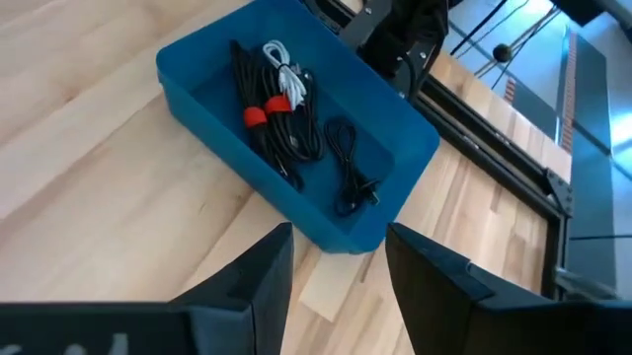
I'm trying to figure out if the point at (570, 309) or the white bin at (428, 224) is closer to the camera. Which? Not found.
How far is it from the point at (454, 158) over to the point at (583, 212)? [inches] 87.1 in.
Report the point-to-point distance between the point at (177, 71) and the point at (157, 109). [inches] 1.9 in.
Find the blue bin. Give the pixel, then the depth in inches. (395, 129), 15.8 in
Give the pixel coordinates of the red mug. Not in this picture.
